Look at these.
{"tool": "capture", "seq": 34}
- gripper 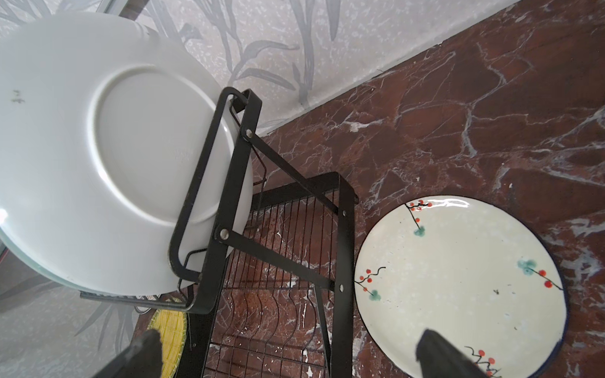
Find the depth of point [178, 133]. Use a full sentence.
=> The depth of point [178, 133] is 19 centimetres.
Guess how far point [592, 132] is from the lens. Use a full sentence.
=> The scene depth at point [592, 132] is 29 centimetres.
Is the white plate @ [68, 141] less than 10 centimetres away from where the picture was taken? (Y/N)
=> N
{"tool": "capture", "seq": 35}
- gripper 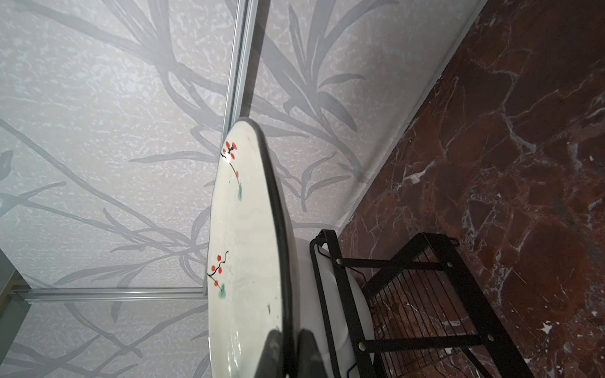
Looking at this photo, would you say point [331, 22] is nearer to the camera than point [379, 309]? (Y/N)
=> Y
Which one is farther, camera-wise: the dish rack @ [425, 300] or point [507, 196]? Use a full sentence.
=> Seen from the camera, of the dish rack @ [425, 300] and point [507, 196] the further one is the dish rack @ [425, 300].
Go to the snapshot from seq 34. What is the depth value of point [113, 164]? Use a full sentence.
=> The depth of point [113, 164] is 15 centimetres.
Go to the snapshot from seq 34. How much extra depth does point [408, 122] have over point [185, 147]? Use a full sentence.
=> From the camera, point [408, 122] is more distant than point [185, 147] by 24 centimetres.
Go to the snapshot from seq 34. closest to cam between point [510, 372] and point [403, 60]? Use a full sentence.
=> Between point [510, 372] and point [403, 60], the one closer to the camera is point [510, 372].
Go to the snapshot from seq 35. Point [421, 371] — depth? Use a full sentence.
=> The distance between the lens and point [421, 371] is 49 centimetres.
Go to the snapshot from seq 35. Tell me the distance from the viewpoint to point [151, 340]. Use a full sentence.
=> The range from the camera to point [151, 340] is 83 centimetres.
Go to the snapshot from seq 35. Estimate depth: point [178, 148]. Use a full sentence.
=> The photo places point [178, 148] at a depth of 56 centimetres.
